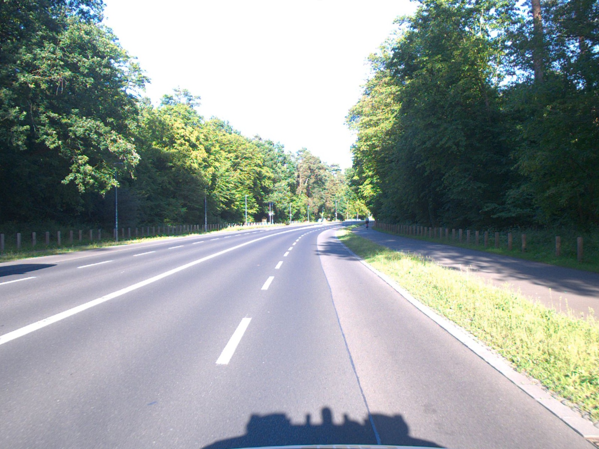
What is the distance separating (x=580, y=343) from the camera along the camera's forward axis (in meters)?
6.63

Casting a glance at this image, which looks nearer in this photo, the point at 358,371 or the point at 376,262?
the point at 358,371

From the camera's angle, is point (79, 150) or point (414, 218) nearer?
point (79, 150)

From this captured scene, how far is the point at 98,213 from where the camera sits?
5182 cm

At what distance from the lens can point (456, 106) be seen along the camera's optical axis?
107ft

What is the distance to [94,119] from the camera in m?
33.5

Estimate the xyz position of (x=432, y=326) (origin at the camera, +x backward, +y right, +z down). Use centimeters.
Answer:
(-876, 193, 141)

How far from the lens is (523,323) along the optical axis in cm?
800

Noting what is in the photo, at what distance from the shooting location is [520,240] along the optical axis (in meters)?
25.6

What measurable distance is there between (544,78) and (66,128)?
22892mm

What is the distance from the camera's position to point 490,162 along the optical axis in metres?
33.6

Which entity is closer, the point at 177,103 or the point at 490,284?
the point at 490,284

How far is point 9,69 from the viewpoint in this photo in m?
26.3

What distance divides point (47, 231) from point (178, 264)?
680 inches

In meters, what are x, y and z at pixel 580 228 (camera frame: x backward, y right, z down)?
(-21.96, 10.33, 0.14)

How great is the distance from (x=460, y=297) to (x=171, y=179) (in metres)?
61.7

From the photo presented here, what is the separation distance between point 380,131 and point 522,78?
97.7 ft

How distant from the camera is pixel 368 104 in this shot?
5471 centimetres

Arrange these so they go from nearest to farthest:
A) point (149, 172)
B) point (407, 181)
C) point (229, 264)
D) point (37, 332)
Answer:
point (37, 332) → point (229, 264) → point (407, 181) → point (149, 172)

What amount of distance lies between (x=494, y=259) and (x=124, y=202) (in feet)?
118

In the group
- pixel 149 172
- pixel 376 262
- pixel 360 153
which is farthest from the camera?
pixel 149 172

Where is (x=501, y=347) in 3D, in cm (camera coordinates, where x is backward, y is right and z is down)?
(-726, 245, 142)

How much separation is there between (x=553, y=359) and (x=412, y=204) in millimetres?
43168
